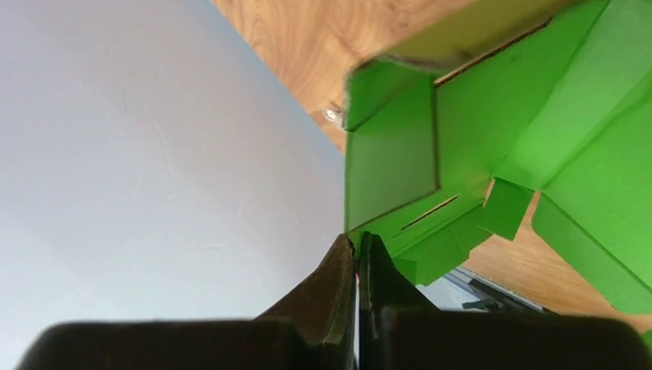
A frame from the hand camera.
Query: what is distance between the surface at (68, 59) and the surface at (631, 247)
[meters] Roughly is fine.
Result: 0.70 m.
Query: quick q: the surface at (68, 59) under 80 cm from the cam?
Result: Yep.
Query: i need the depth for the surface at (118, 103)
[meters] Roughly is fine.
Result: 0.63 m.
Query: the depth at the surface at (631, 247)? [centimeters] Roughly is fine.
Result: 16 cm.
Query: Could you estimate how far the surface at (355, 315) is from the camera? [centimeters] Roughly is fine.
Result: 8 cm.
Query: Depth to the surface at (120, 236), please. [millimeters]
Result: 646 mm.
